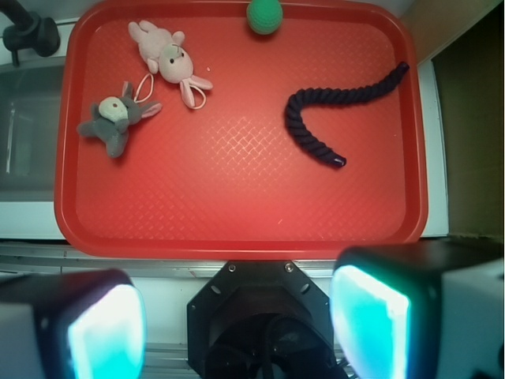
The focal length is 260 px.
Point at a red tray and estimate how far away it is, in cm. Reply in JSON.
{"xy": [237, 220], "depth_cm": 28.1}
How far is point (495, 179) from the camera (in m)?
0.23
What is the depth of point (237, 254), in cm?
27.0
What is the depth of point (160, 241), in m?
0.28
